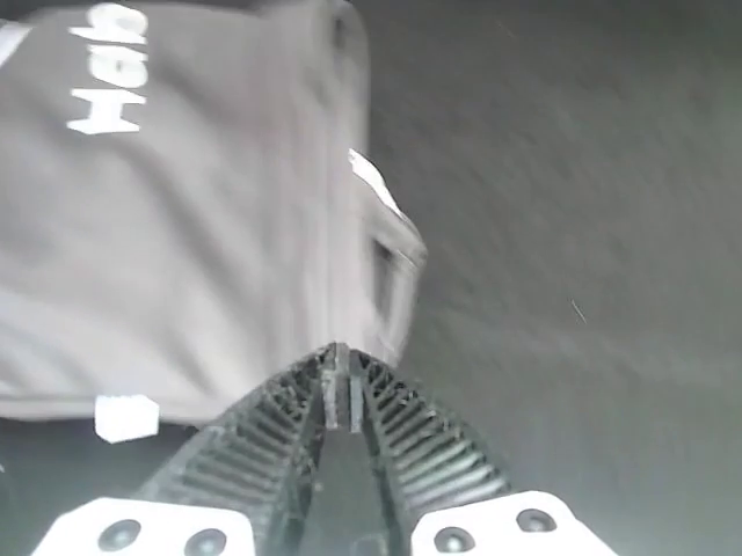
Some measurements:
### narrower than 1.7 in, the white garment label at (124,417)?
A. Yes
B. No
A

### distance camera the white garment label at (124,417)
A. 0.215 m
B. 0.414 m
A

